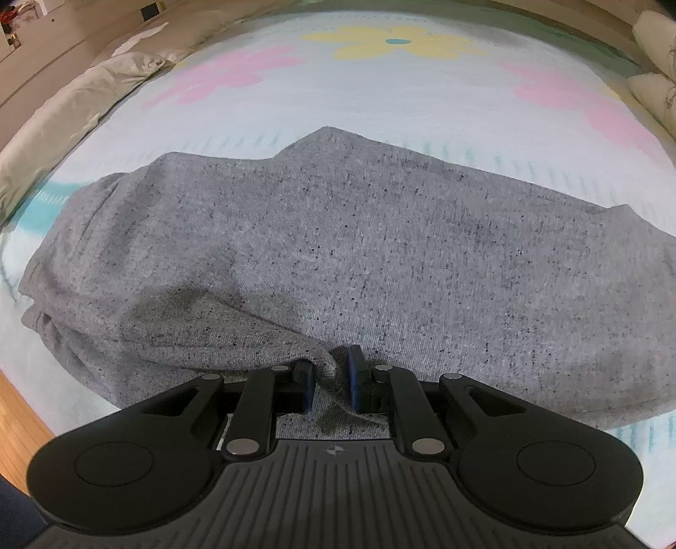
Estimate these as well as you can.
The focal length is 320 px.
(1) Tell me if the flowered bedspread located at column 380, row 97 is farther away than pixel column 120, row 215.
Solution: yes
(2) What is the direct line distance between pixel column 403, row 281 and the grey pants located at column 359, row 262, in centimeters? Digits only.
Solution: 2.5
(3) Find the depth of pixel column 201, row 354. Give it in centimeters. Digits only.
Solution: 13.4
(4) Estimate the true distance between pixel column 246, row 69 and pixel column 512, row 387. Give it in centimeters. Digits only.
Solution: 58.3
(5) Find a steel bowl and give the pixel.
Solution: not in view
